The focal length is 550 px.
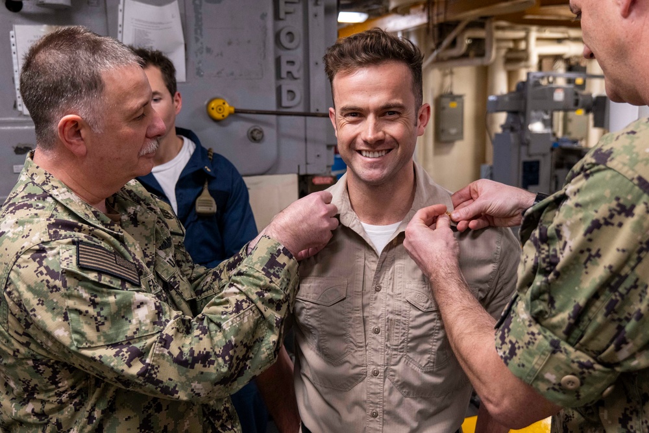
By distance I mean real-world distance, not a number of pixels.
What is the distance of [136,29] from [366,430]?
1.93 meters

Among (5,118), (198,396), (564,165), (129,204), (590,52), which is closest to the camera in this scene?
(590,52)

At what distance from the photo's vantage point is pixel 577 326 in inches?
33.3

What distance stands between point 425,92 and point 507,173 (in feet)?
8.82

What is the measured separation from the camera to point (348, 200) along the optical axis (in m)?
1.65

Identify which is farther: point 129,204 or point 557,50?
point 557,50

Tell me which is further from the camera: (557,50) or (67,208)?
(557,50)

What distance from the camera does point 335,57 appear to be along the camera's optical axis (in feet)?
5.28

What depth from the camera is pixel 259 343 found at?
127 centimetres

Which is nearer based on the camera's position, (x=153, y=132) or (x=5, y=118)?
(x=153, y=132)

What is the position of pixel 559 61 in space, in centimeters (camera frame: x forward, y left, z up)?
(832, -359, 237)

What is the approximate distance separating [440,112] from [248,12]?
5.63 metres

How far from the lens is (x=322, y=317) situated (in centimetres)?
155

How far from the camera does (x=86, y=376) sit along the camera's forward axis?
122 cm

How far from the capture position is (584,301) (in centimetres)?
82

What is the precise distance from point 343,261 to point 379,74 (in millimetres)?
541

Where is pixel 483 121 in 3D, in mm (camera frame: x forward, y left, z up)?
(8477, -2467, 1483)

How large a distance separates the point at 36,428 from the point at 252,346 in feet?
1.70

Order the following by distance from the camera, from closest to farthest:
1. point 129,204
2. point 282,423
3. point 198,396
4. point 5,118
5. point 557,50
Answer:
point 198,396
point 129,204
point 282,423
point 5,118
point 557,50

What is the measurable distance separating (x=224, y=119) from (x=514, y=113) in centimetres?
378

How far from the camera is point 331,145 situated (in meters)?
2.95

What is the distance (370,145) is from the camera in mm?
1548

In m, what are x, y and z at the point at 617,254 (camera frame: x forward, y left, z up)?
(0.80, -0.43, -0.06)
